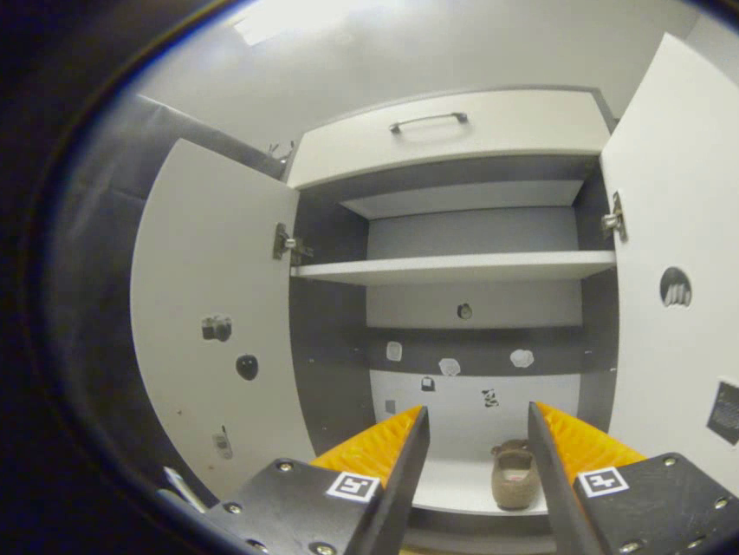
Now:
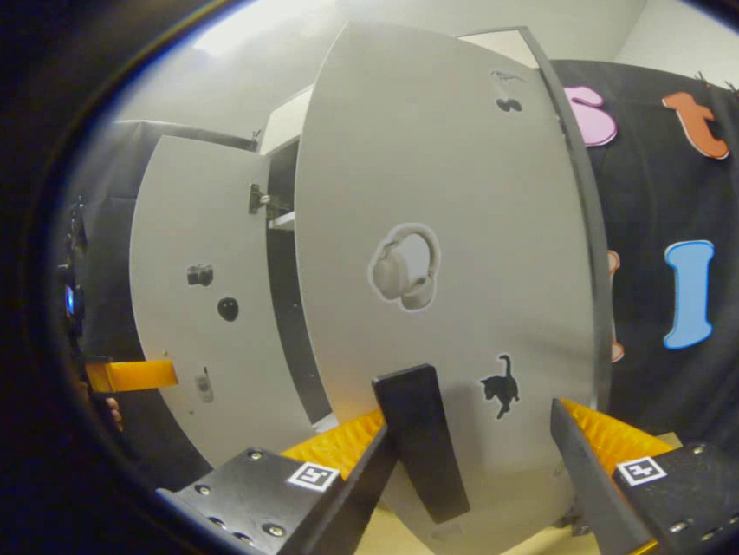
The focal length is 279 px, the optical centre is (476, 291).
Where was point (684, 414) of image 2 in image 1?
hidden
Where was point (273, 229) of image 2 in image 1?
[296, 277]
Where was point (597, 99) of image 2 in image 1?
hidden
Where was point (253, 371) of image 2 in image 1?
[271, 432]
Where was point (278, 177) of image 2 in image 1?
[307, 216]
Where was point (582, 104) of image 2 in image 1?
hidden
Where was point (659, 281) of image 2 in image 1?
hidden
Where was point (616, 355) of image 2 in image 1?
hidden
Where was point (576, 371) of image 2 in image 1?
hidden
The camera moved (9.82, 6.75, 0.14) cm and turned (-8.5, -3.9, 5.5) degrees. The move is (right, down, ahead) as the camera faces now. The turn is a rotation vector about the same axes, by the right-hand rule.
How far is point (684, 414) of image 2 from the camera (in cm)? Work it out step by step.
Same point in image 1: hidden, so can't triangulate
Depth by eye ≈ 55.2 cm
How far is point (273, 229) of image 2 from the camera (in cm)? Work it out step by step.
Same point in image 1: (296, 277)
Lens distortion: too large to triangulate
Depth by eye ≈ 39.1 cm
